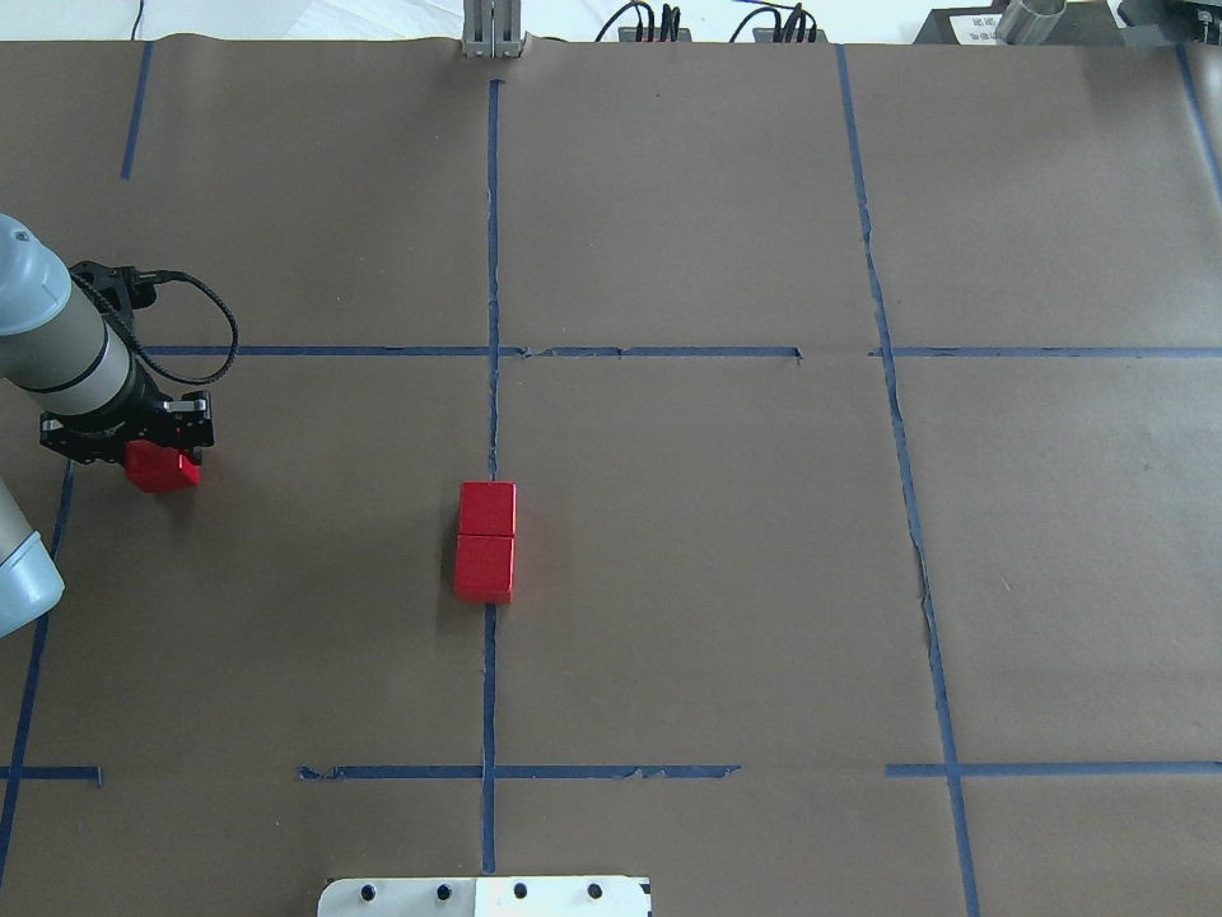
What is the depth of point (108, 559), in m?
0.82
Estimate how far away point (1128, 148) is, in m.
0.98
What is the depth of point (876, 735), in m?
0.77
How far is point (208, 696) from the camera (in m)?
0.78
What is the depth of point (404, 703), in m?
0.78
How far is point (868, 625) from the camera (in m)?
0.80
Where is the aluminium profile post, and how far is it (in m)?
(491, 28), 0.992 m
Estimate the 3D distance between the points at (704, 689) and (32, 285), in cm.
60.5
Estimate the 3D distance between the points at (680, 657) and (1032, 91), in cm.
78.3
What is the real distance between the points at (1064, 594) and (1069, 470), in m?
0.12
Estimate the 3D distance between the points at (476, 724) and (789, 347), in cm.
48.1
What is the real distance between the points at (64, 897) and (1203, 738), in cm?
96.7
